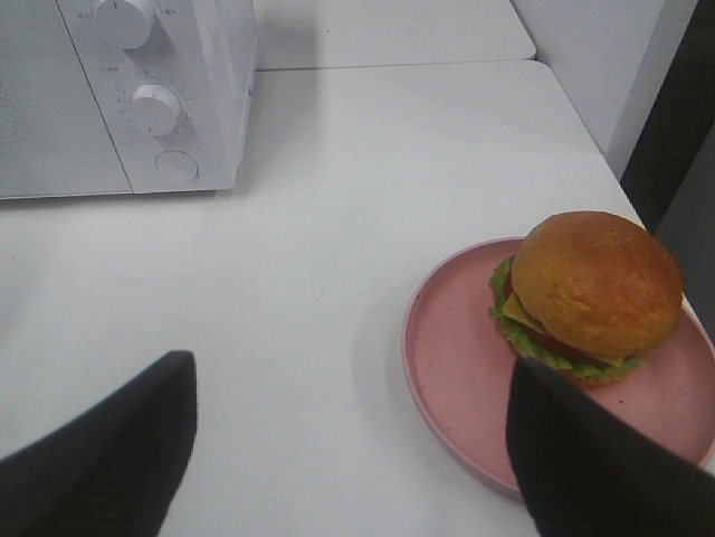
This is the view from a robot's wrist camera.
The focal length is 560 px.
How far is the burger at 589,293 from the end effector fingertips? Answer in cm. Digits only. 25.6
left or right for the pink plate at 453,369 right
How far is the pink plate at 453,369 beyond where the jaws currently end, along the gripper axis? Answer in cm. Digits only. 23.8
